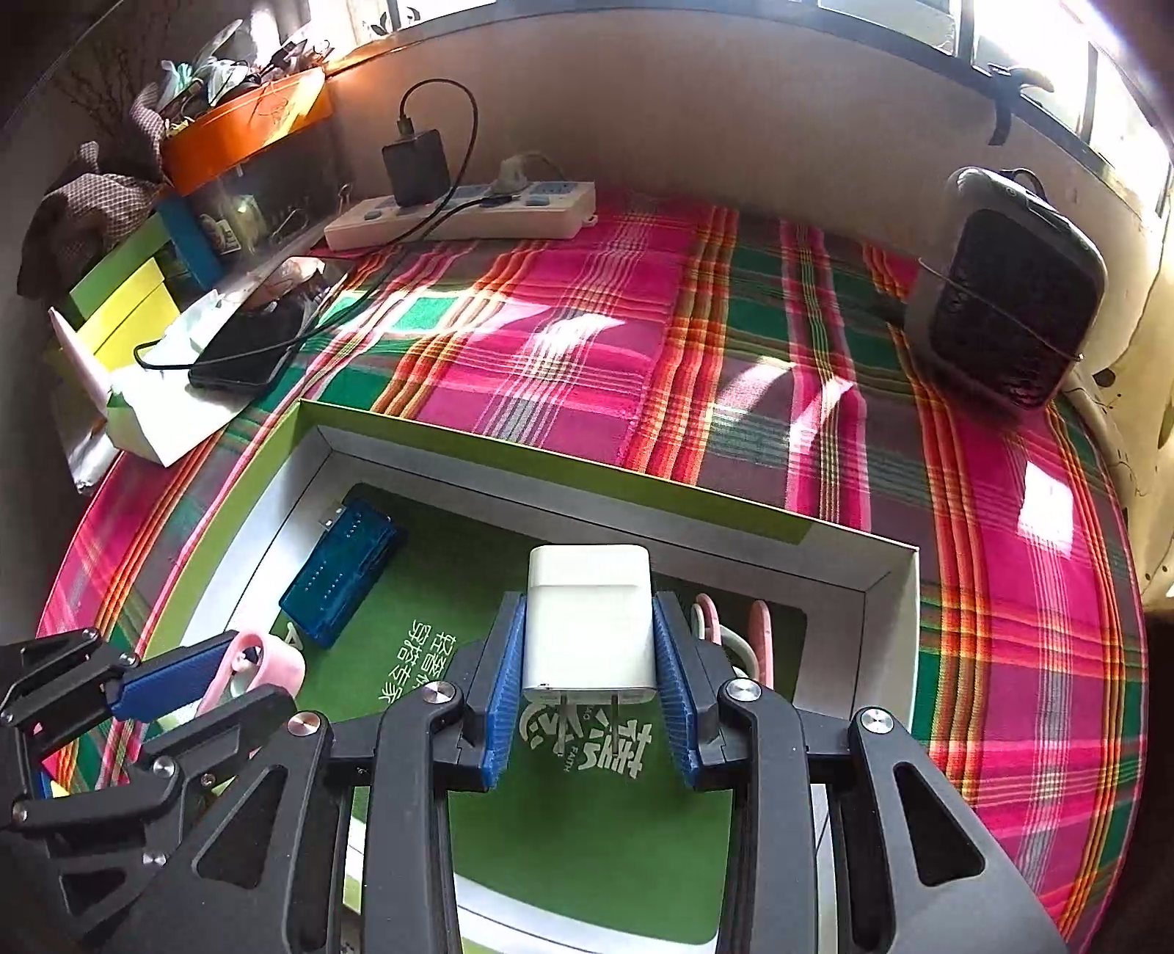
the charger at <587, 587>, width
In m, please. About 0.032m across.
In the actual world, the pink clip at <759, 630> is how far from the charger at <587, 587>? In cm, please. It's about 5.4cm.
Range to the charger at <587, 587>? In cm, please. I'd estimate 11.4cm.
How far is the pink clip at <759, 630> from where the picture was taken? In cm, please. I'd say 12.1cm.
